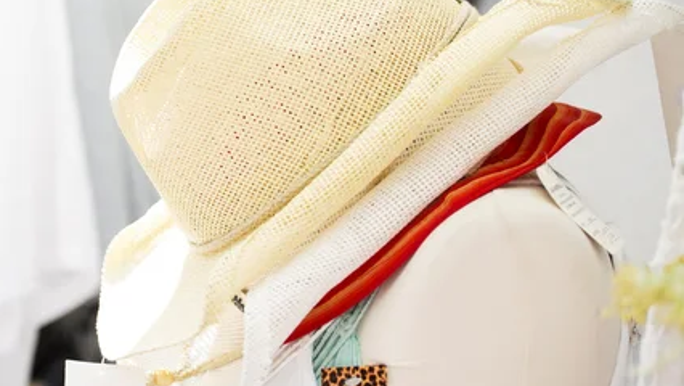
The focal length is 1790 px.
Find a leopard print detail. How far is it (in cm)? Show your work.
Position in the image: (354, 380)
Endpoints: (320, 385), (387, 375)
Span in pixels = √((387 − 320)² + (385 − 375)²) = 68 px
True span ≈ 3.7 cm
Distance from the camera = focal length × true span ÷ span in pixels = 1790 × 3.7 ÷ 68 = 97.4 cm
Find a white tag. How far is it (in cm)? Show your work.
Position in the image: (580, 211)
Endpoints: (538, 169), (622, 253)
Span in pixels = √((622 − 538)² + (253 − 169)²) = 119 px
True span ≈ 6.2 cm
Distance from the camera = focal length × true span ÷ span in pixels = 1790 × 6.2 ÷ 119 = 93.3 cm
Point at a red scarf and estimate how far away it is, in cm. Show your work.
Position in the image: (451, 203)
Endpoints: (291, 338), (583, 110)
Span in pixels = √((583 − 291)² + (338 − 110)²) = 370 px
True span ≈ 19.9 cm
Distance from the camera = focal length × true span ÷ span in pixels = 1790 × 19.9 ÷ 370 = 96.3 cm
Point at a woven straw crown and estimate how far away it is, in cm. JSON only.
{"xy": [273, 61], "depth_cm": 96.5}
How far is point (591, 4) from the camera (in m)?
0.956
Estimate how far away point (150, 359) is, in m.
1.026
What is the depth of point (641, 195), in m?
1.172
